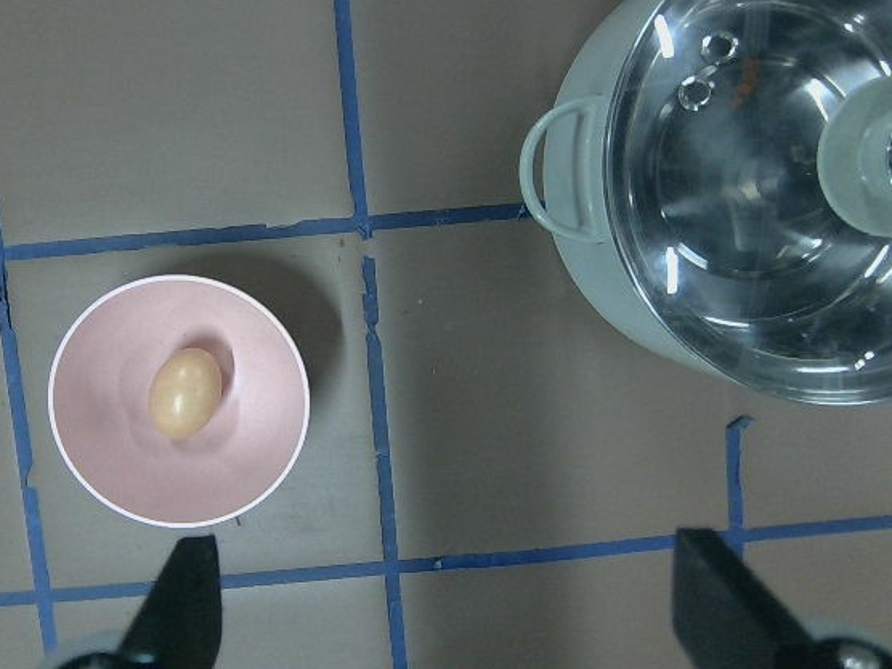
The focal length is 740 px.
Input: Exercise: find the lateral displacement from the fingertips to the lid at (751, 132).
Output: 202mm right
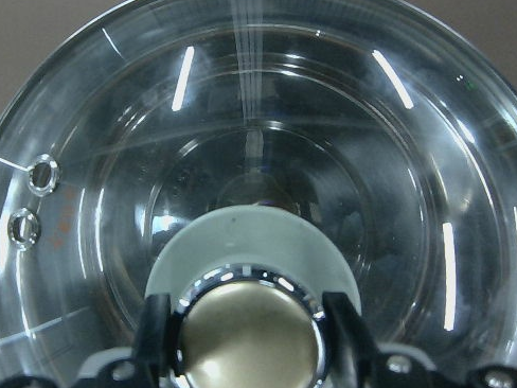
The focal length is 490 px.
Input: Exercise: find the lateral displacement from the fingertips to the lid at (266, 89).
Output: 17mm right
